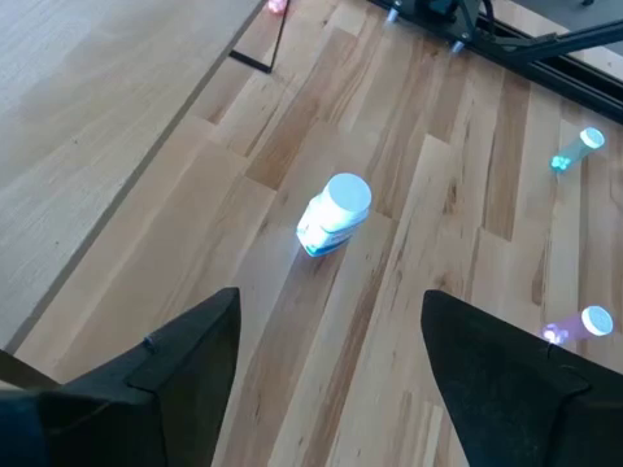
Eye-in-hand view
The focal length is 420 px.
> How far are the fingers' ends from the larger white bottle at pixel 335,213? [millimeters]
roughly 240 millimeters
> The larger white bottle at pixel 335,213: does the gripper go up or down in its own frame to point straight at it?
down
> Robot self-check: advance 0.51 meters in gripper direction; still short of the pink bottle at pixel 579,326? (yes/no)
no
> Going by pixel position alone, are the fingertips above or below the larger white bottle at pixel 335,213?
below
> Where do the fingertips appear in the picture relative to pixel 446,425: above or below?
above
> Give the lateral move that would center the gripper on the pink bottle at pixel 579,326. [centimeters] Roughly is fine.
right 25 centimeters
